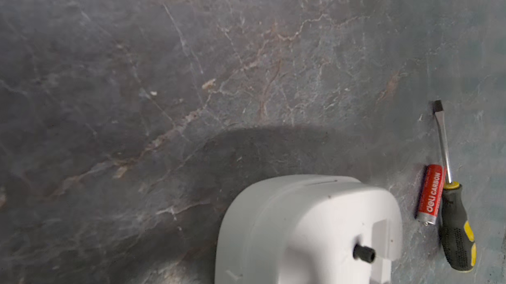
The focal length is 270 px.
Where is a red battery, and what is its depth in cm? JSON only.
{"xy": [435, 172], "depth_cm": 23.3}
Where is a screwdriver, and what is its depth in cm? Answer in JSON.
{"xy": [456, 235], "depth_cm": 25.5}
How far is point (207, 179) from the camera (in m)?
0.115
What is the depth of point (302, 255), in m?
0.097
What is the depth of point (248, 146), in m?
0.127
